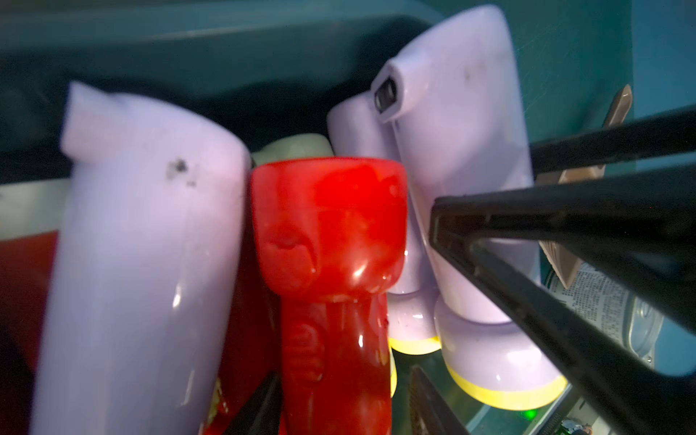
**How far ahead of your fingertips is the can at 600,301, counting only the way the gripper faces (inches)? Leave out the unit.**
4.0

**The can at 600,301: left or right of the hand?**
right

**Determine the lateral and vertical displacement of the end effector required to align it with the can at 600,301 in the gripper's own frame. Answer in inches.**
right: 8.9 / down: 2.5

